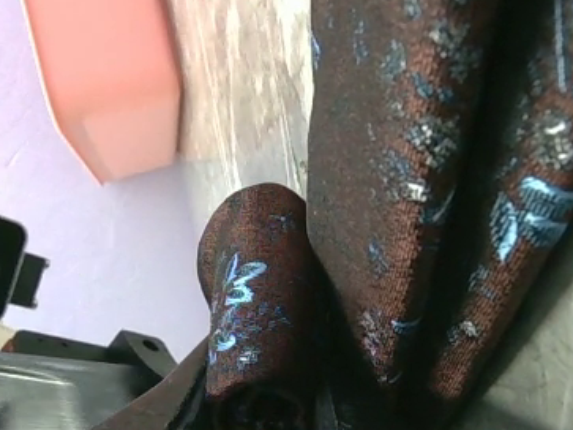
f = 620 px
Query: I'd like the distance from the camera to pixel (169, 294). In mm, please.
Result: roughly 701 mm
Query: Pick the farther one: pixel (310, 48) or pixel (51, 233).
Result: pixel (51, 233)
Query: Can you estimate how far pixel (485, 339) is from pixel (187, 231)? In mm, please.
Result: roughly 643 mm
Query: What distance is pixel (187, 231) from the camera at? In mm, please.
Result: roughly 704 mm
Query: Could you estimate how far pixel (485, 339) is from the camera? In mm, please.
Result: roughly 76 mm
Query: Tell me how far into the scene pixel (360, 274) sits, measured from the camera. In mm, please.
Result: roughly 90 mm
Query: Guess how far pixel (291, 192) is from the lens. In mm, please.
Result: roughly 120 mm
